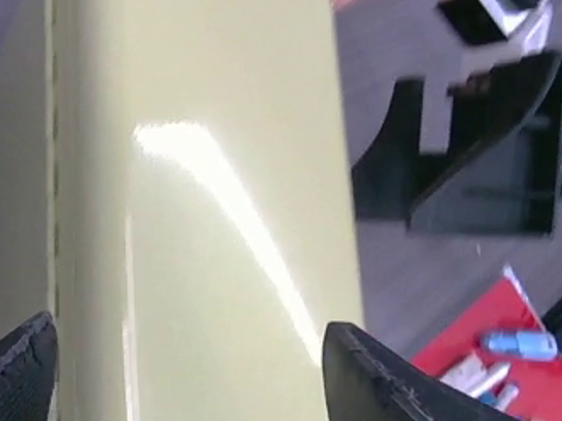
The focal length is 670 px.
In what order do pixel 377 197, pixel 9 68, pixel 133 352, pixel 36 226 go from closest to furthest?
pixel 133 352
pixel 36 226
pixel 9 68
pixel 377 197

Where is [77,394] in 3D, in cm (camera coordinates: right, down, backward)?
(-7.5, 6.8, -23.5)

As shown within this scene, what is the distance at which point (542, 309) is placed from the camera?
0.693 metres

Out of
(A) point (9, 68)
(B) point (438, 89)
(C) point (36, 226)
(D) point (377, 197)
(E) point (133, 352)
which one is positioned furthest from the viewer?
(B) point (438, 89)

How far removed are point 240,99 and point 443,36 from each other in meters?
0.458

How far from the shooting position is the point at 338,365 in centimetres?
13.3

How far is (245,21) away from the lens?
314mm

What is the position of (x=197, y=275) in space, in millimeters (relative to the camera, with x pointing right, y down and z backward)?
(-34, 27, -268)

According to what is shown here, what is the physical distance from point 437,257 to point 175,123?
40.2 cm

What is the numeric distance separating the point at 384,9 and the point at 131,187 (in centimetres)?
47.2

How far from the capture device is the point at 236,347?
0.893 ft

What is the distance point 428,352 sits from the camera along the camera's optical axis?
1.923 feet

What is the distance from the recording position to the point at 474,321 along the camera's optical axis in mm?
622

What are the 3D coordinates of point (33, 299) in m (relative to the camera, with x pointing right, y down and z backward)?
(-0.110, 0.039, -0.285)

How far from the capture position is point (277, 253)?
297mm

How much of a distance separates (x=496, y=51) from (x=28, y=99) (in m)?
0.283

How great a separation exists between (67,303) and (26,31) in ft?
0.490

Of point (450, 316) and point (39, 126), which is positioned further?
point (450, 316)

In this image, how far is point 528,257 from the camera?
69.9 cm

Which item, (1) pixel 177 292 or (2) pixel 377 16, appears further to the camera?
(2) pixel 377 16

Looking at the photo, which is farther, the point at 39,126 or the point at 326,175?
the point at 326,175

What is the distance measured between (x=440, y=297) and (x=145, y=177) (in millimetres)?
417

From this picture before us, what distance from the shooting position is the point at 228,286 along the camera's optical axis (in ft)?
0.905
